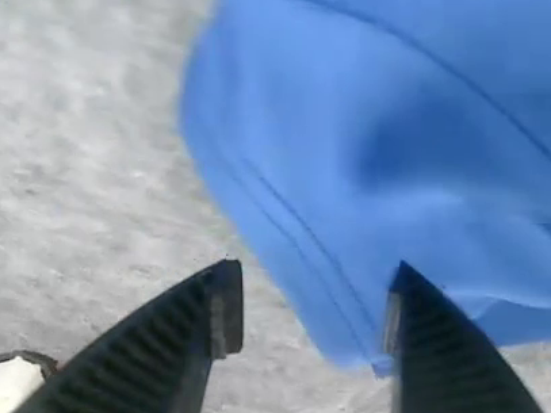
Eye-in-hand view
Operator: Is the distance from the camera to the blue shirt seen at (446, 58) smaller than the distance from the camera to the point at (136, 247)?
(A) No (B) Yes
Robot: (B) Yes
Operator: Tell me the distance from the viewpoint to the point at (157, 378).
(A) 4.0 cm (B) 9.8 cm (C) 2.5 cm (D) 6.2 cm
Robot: (B) 9.8 cm
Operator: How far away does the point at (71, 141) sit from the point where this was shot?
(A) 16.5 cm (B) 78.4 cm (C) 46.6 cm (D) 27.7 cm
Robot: (A) 16.5 cm
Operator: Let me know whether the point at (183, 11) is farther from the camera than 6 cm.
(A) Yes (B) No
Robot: (A) Yes
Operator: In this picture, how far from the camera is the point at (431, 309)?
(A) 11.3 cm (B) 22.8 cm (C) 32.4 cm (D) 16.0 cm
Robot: (A) 11.3 cm
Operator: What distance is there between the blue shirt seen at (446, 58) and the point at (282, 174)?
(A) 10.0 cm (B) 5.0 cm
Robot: (B) 5.0 cm
